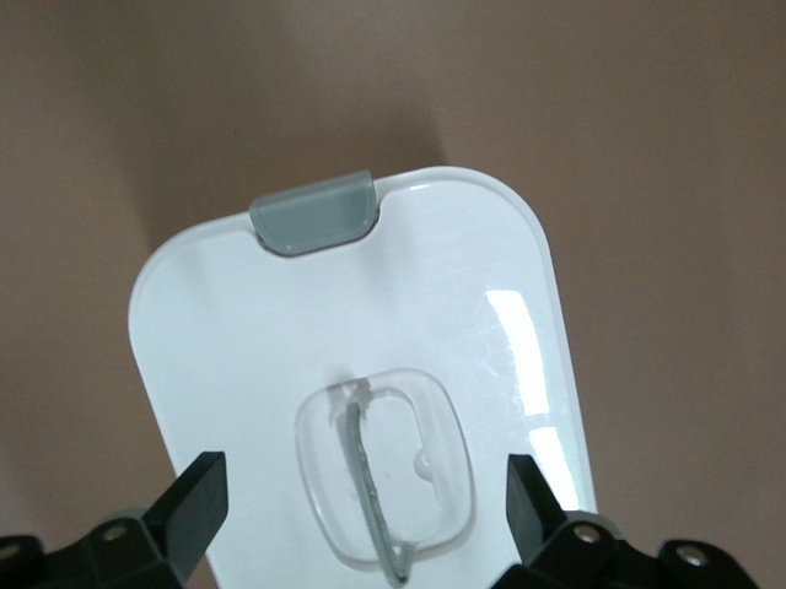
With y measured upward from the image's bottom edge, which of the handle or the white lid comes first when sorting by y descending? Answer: the white lid
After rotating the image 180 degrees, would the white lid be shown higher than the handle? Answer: no
